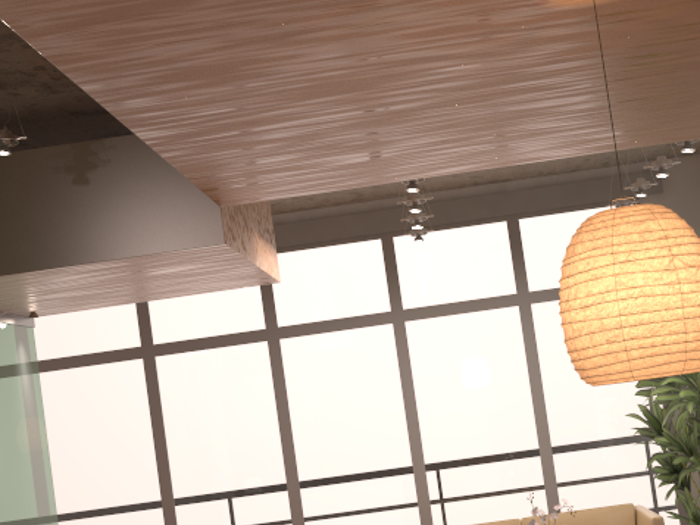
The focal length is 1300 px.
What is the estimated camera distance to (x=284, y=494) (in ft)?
33.9

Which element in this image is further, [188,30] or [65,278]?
[65,278]

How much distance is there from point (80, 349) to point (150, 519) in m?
1.49

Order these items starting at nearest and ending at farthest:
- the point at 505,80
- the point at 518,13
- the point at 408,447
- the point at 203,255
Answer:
the point at 518,13 → the point at 505,80 → the point at 203,255 → the point at 408,447

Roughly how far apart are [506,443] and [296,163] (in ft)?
18.0

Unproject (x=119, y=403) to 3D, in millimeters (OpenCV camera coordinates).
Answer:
(-1859, 1144, 10503)

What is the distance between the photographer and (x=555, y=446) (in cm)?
1024

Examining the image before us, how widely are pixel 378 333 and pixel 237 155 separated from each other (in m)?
5.58

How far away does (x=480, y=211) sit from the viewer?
34.2ft

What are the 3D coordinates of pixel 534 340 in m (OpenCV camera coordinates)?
(1.48, 0.62, 10.32)

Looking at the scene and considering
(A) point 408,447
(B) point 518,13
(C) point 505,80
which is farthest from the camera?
(A) point 408,447

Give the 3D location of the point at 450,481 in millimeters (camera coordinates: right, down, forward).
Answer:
(803, 1750, 10259)

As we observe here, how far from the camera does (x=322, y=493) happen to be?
10.3 meters

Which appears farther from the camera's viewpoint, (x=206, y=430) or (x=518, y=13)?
(x=206, y=430)

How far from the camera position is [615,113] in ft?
16.9

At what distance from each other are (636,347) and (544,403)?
7210 mm

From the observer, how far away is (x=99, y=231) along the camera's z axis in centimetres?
614

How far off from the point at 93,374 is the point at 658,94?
21.9 feet

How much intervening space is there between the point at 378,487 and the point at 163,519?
1.75 metres

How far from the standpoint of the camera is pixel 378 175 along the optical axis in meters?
5.83

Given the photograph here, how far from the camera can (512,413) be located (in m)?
10.3

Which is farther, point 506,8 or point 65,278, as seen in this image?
point 65,278

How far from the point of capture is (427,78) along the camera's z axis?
164 inches
